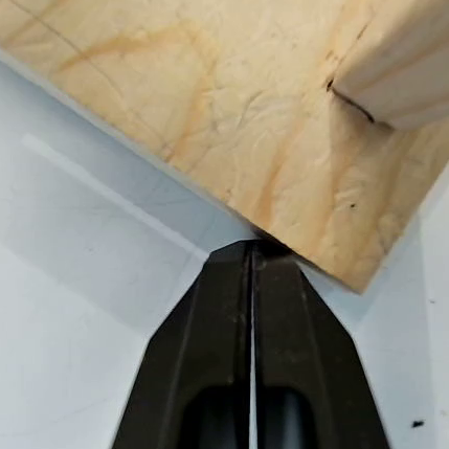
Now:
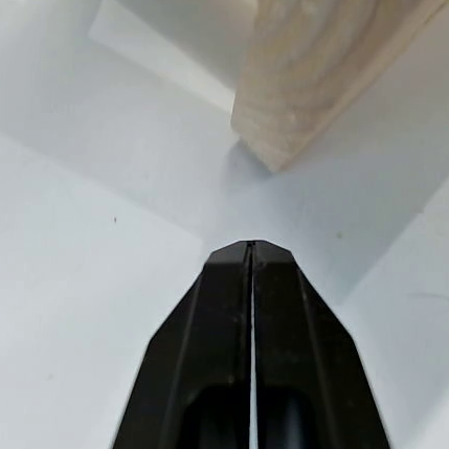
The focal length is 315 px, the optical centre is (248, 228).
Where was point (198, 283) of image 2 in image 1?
on the gripper
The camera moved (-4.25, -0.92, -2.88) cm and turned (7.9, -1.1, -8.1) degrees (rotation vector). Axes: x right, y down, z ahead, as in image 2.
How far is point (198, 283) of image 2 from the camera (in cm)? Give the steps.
Same point in image 1: it moves with the camera, so can't triangulate
Estimated depth ≈ 7.2 cm
